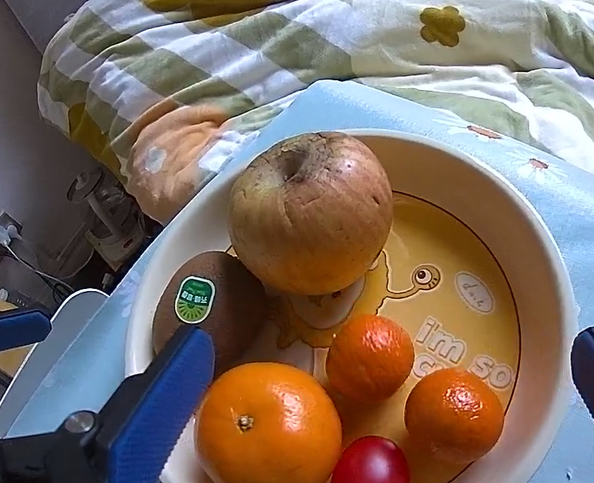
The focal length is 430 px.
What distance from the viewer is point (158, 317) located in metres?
0.19

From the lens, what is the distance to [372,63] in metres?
0.56

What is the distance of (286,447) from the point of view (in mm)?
136

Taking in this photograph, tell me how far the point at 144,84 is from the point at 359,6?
1.265 ft

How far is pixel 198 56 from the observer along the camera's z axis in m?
0.66

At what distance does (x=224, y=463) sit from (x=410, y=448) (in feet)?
0.24

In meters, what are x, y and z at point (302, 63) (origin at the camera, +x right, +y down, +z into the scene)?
(0.001, -0.259, 0.593)

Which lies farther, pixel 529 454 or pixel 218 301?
pixel 218 301

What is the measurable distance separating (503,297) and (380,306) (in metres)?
0.06

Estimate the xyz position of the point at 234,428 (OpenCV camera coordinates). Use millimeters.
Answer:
(-24, 66, 142)

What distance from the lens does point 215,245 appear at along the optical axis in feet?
0.76

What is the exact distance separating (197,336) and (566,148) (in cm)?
40.1

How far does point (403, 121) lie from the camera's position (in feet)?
0.85

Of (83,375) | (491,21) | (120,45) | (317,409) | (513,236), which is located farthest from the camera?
(120,45)

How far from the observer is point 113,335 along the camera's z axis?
0.810 feet

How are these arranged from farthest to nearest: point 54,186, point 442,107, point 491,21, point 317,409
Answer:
1. point 54,186
2. point 491,21
3. point 442,107
4. point 317,409

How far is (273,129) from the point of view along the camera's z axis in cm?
28.6

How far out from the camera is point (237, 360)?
197mm

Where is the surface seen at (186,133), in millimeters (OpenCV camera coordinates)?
(-176, -161, 634)

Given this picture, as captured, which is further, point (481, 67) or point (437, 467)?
point (481, 67)

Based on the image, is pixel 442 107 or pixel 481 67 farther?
pixel 481 67

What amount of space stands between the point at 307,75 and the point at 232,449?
0.55 metres

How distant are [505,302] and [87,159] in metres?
1.26
